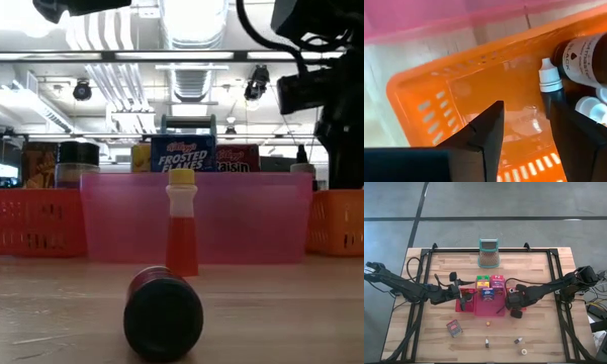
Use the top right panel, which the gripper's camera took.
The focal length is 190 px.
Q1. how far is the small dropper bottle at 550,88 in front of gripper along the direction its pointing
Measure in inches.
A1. 1.3 inches.

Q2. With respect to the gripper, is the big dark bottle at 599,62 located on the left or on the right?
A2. Right.

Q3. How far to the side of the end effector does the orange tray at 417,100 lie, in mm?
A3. Left by 63 millimetres.

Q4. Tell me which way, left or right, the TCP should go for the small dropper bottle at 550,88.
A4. Right.

